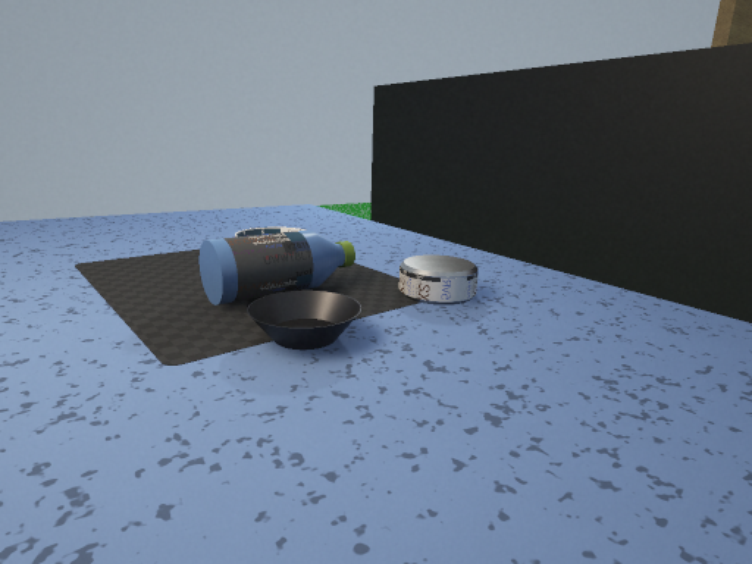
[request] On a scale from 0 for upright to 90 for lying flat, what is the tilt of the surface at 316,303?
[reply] 38 deg
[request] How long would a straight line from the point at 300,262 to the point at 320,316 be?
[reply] 85 mm
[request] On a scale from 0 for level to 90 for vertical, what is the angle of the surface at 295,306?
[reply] 52 deg
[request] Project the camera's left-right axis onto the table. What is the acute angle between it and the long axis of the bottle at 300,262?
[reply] 37 deg
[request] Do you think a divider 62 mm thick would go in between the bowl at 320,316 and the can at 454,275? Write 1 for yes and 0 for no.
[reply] 1
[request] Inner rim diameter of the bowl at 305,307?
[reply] 92 mm
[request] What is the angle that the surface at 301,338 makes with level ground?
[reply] 52 deg
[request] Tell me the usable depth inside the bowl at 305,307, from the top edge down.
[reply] 21 mm
